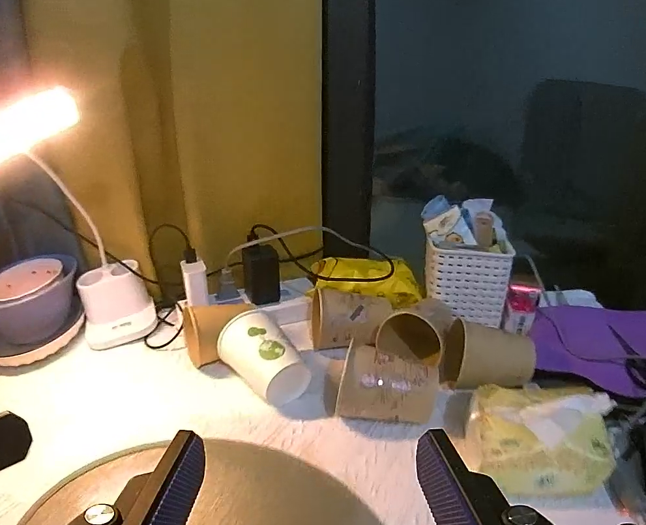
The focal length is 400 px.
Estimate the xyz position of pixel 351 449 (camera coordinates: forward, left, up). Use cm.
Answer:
(31.7, -2.5, -15.9)

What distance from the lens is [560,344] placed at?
39.1 cm

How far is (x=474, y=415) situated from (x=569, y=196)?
559 millimetres

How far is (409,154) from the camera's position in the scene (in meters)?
0.57

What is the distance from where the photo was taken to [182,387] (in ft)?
1.29

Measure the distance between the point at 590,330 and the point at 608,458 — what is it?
0.22 m

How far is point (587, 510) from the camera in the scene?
0.23 metres

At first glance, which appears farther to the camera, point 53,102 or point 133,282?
point 133,282

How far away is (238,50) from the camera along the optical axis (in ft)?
1.31

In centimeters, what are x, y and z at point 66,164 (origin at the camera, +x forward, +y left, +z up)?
(42.0, 31.6, 13.7)

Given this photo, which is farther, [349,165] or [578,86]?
[578,86]

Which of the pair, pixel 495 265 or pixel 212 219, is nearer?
pixel 495 265

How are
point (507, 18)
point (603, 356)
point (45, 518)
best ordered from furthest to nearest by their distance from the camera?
1. point (507, 18)
2. point (603, 356)
3. point (45, 518)

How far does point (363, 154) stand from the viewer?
52.7 centimetres

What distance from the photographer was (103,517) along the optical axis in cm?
6.1

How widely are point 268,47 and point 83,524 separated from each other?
45.0 centimetres

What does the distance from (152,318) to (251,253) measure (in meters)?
0.16

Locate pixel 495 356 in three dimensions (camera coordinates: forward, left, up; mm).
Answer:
(351, -166, -85)

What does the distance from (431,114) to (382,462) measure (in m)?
0.47

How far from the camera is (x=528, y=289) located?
0.48m

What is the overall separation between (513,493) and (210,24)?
0.54m

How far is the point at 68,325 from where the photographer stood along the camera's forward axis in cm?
45.3

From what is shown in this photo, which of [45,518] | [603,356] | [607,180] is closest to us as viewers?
[45,518]
